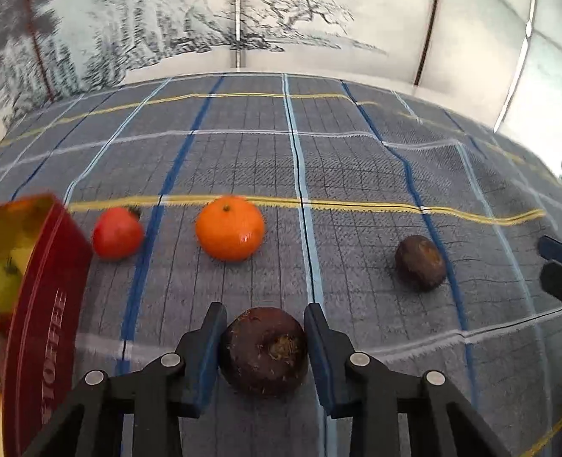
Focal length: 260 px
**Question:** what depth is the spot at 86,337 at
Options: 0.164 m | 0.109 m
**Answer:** 0.109 m

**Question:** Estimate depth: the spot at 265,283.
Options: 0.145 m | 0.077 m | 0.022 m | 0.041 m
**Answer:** 0.145 m

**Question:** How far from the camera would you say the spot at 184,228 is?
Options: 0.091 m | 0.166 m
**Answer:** 0.166 m

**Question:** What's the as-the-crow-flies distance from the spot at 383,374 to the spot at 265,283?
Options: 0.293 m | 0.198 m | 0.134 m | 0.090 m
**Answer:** 0.090 m

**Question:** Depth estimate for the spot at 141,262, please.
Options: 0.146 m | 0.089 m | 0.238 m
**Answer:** 0.146 m

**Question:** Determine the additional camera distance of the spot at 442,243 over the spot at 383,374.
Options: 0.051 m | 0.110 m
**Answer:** 0.110 m

